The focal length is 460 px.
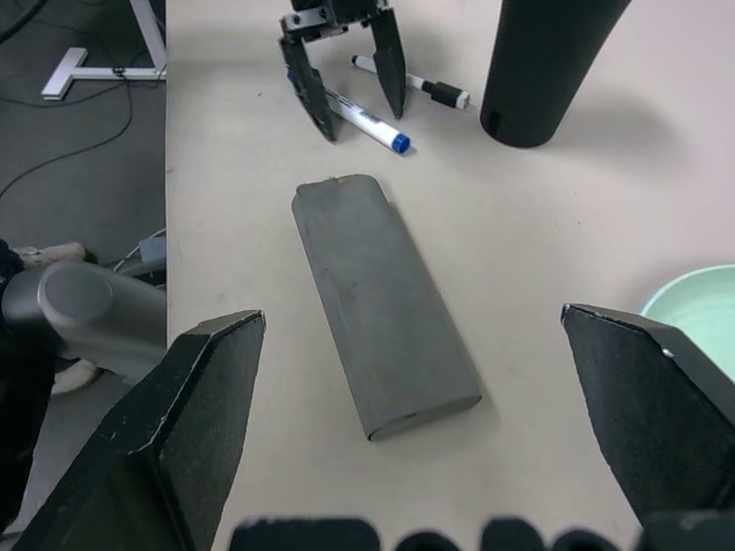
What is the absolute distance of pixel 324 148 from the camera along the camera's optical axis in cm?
32.1

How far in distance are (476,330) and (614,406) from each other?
16.4 cm

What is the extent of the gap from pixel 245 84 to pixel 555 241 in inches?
10.31

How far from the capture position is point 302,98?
327 mm

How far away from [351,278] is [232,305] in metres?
0.067

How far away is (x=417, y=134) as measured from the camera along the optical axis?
0.336 meters

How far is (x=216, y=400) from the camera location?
75 mm

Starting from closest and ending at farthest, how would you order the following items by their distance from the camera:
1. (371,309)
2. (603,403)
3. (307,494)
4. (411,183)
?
(603,403) < (307,494) < (371,309) < (411,183)

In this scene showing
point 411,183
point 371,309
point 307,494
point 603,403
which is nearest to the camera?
point 603,403

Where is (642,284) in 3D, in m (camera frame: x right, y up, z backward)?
(0.172, -0.006, -0.273)

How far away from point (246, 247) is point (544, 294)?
178 mm

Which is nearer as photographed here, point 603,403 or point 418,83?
point 603,403

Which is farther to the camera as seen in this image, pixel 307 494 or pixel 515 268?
pixel 515 268

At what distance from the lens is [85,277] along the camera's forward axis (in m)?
0.400

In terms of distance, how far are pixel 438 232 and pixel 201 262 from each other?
0.471 ft

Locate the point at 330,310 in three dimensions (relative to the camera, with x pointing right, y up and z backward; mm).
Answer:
(-16, -19, -242)

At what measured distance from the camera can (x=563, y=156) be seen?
1.090 feet

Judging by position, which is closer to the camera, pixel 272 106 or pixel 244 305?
pixel 244 305

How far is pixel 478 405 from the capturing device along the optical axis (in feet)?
0.727

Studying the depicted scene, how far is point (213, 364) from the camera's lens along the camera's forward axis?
7.5 centimetres

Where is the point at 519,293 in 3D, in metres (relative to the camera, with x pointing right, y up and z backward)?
(0.092, -0.011, -0.262)

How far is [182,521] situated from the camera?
2.55 inches

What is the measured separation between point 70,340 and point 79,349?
2.0cm
